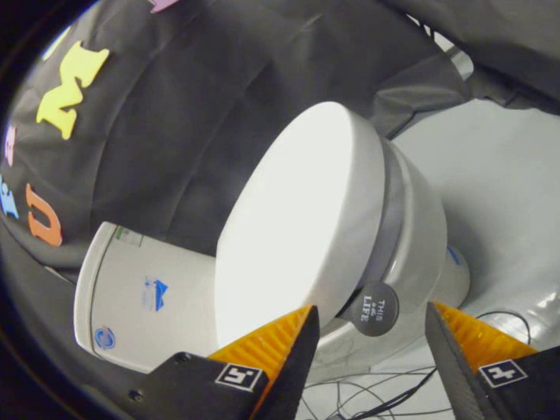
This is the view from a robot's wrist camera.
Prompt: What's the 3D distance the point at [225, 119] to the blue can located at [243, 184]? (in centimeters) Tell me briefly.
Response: I can't find the blue can in this picture.

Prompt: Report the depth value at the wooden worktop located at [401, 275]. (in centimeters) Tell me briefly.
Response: I can't spot any wooden worktop.

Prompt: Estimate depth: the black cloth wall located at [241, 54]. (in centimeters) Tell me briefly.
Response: About 74.2 cm.

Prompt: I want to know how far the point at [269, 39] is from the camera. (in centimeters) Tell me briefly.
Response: I'd say 71.8 cm.

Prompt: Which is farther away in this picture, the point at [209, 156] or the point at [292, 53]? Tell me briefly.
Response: The point at [209, 156] is further away.

